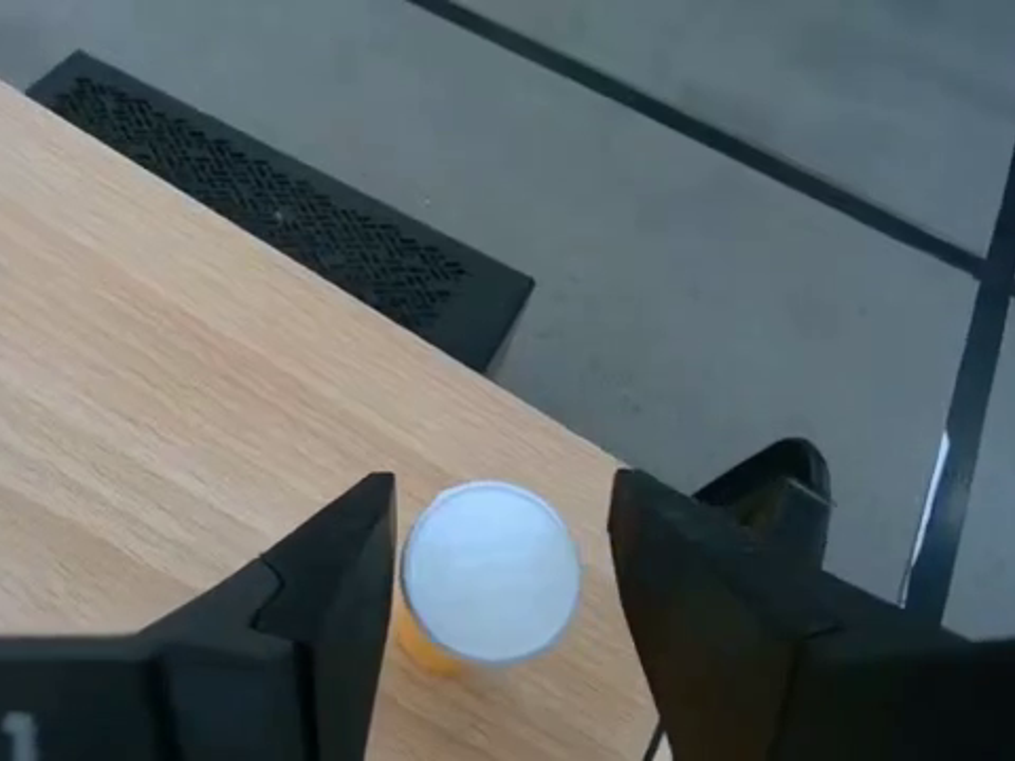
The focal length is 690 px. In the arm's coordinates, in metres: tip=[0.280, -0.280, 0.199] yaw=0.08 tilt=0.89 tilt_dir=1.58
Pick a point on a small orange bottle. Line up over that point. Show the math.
Small orange bottle: at (489, 573)
Going straight down, the gripper lands at: (506, 501)
Gap right in the picture ≈ -0.004 m
Gap up in the picture ≈ -0.013 m
Picture right, in the arm's axes = (cos(yaw), sin(yaw)) = (cos(0.08), sin(0.08)) = (0.997, 0.080)
Picture up, in the arm's axes = (-sin(yaw), cos(yaw)) = (-0.080, 0.997)
Move = gap right · picture right + gap up · picture up = -0.004 · (0.997, 0.080) + (-0.013) · (-0.080, 0.997) = (-0.003, -0.013) m
Target = tip + move = (0.280, -0.280) + (-0.003, -0.013) = (0.277, -0.293) m
Length of the move = √((-0.003)² + (-0.013)²) = 0.013 m
Lined up before moving (within 0.02 m)? 0.013 < 0.02, so yes
